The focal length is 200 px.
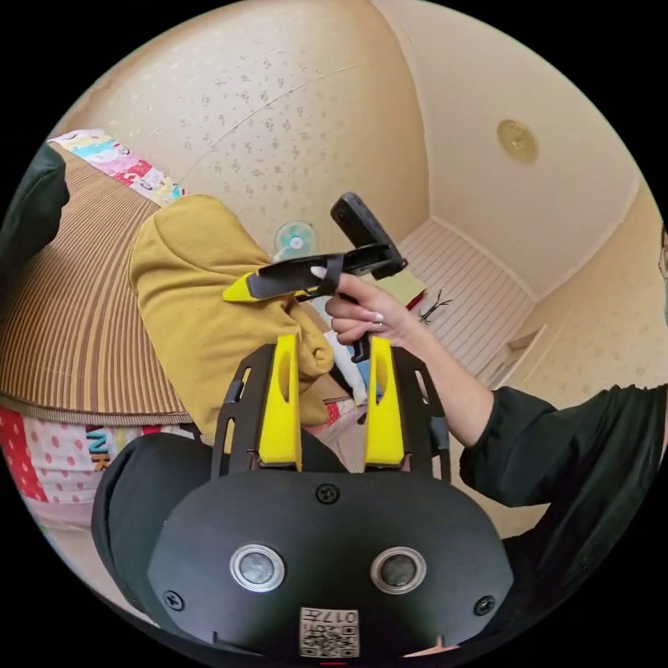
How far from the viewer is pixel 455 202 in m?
2.31

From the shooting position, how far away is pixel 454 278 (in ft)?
8.95

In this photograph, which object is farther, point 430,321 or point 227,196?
point 430,321

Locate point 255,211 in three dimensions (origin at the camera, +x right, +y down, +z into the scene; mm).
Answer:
(-758, -1189, 1479)

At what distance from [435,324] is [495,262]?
1627 mm

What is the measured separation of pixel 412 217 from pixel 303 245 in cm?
225.5

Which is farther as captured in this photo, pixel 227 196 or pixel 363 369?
pixel 227 196

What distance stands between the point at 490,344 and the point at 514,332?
1.590ft

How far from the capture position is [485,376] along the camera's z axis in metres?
2.29

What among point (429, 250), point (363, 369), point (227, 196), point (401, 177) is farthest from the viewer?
point (429, 250)

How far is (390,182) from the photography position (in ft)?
6.59

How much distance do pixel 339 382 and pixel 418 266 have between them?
286.7 centimetres

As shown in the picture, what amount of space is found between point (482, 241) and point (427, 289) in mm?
1352

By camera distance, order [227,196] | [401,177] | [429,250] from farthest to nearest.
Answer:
[429,250] → [401,177] → [227,196]

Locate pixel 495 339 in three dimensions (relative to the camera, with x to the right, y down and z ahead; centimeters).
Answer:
(235.9, -2.4, 238.5)

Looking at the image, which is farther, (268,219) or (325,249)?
(325,249)

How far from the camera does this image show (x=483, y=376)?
2.30 metres

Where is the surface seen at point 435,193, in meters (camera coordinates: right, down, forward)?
(1.618, -2.433, 2.472)

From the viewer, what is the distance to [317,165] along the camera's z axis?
4.663 feet

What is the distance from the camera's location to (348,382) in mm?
843

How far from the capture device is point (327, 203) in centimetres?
184.8

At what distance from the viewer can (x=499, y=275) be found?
2.48m

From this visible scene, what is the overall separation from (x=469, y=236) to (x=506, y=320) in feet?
5.12
